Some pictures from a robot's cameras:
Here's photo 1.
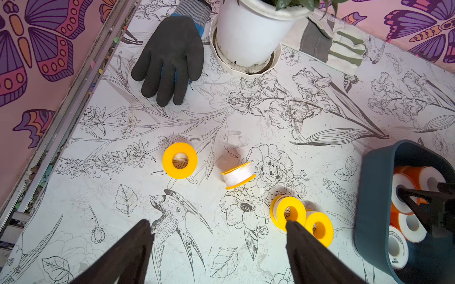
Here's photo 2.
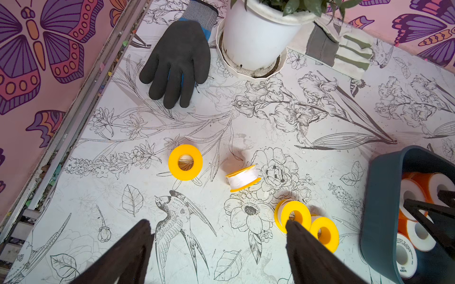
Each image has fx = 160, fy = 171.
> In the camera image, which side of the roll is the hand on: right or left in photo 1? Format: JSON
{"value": "left"}
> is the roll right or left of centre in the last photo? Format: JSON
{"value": "right"}
